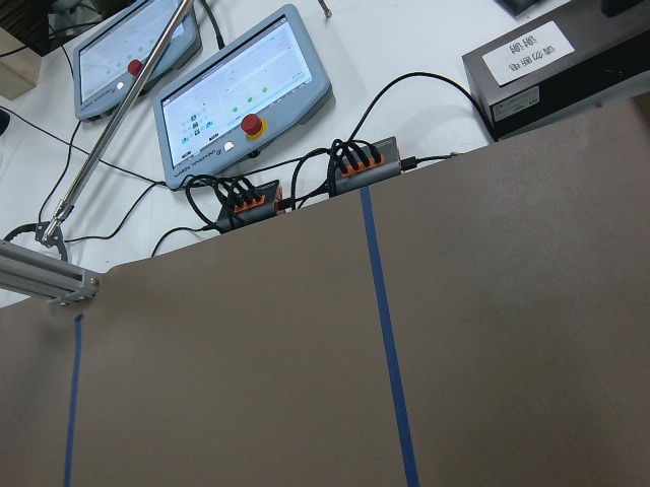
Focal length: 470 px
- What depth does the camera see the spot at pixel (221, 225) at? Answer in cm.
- 64 cm.
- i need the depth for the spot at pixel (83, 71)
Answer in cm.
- 96 cm.
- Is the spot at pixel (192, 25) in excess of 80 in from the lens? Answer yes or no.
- No.
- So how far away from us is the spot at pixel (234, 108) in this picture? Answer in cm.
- 73 cm.
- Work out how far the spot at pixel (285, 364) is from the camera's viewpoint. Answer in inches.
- 18 in.
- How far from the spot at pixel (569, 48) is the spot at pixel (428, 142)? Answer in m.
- 0.18 m.
